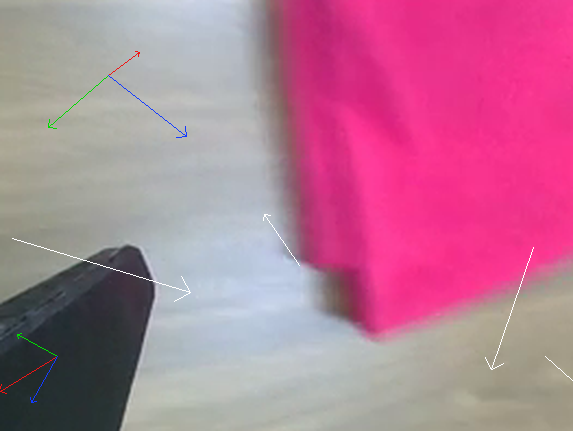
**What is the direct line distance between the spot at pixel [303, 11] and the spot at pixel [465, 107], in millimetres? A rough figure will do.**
62

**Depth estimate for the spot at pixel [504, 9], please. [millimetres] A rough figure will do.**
274

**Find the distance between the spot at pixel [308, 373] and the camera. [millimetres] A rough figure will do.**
292

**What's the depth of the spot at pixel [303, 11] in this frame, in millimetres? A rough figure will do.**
255

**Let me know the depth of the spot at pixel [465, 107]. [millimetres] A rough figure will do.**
274

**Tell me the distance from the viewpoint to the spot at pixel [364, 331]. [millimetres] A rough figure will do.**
297

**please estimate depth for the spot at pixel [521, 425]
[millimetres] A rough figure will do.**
336

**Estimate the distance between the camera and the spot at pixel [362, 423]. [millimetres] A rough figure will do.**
304

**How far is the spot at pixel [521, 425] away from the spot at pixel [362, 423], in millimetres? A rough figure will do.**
75

